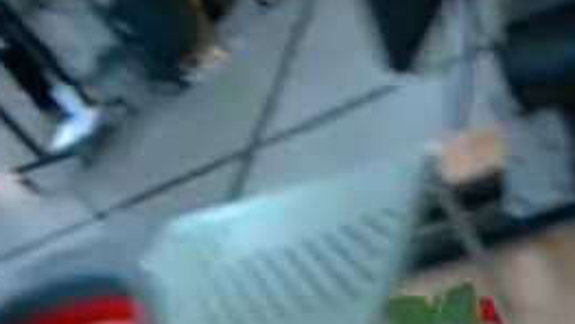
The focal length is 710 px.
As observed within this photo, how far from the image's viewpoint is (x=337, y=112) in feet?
9.57

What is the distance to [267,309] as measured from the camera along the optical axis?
0.37m

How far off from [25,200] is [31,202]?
8.3cm

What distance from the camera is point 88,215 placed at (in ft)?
11.28

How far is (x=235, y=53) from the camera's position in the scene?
4.20m

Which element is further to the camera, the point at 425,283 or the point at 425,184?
the point at 425,283

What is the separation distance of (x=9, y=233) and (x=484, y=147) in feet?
11.78

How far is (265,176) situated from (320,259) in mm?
2436

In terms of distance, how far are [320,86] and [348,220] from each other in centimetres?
285.8

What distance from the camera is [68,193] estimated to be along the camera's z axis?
3826 millimetres

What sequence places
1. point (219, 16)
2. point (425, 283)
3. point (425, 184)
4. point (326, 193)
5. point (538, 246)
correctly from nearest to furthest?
point (425, 184) → point (326, 193) → point (538, 246) → point (425, 283) → point (219, 16)

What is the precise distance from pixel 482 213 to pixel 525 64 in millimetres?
138

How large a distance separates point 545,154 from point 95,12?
385.3 cm

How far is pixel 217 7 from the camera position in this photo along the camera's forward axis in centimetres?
447.9

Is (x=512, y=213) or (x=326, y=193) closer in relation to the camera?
(x=326, y=193)

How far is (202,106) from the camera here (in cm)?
379.4

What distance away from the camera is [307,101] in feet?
10.42

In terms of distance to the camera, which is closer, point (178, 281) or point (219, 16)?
point (178, 281)

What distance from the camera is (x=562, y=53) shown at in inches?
16.65

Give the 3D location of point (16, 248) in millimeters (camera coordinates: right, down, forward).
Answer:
(-1282, 426, 3594)

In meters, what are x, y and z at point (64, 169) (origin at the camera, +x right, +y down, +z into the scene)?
(-1.211, 0.057, 4.160)

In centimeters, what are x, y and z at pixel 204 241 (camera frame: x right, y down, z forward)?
(-5.2, 5.3, 47.0)

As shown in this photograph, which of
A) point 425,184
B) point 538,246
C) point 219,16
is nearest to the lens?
point 425,184
